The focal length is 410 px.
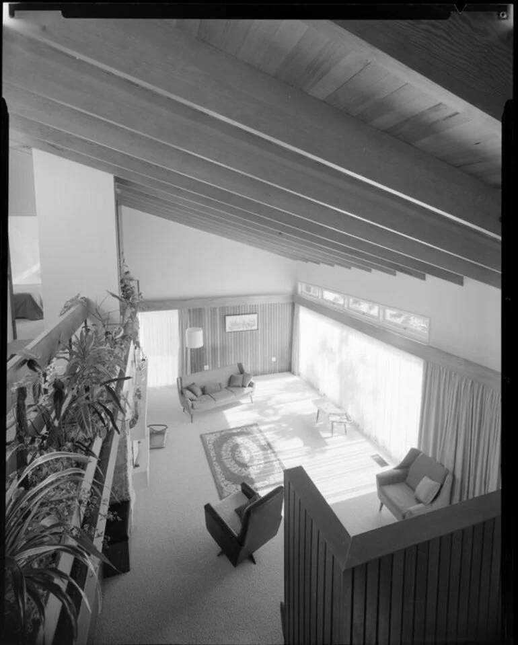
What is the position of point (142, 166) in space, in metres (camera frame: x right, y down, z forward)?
(-1.07, -1.43, 3.74)

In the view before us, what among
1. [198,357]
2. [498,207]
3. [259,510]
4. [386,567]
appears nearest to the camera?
[386,567]

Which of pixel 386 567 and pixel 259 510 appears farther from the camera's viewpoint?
pixel 259 510

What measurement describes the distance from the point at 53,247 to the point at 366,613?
186 inches

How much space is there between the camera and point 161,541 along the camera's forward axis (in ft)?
15.2

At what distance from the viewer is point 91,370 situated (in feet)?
7.98

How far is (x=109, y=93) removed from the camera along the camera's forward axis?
7.06 feet

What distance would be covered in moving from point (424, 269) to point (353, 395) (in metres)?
3.65

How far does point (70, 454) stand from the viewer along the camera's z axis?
1.53m

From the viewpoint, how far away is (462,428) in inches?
196

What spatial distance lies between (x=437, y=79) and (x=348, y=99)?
68 cm

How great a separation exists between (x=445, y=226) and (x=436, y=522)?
2201 mm

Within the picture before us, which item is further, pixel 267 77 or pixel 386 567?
pixel 267 77

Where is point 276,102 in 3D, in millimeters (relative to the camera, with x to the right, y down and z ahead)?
(76, -934, 1739)

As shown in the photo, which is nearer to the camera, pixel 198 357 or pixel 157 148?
pixel 157 148

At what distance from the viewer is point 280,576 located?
160 inches

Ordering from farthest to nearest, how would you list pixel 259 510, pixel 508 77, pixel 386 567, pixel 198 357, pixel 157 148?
pixel 198 357 → pixel 259 510 → pixel 157 148 → pixel 386 567 → pixel 508 77

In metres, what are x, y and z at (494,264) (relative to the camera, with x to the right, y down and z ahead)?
(1.72, -0.42, 2.99)

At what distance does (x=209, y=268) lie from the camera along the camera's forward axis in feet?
31.0

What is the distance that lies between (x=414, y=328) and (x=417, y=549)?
202 inches

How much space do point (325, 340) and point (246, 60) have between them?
7.53m

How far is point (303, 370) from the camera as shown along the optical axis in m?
10.2

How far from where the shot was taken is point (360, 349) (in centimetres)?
749
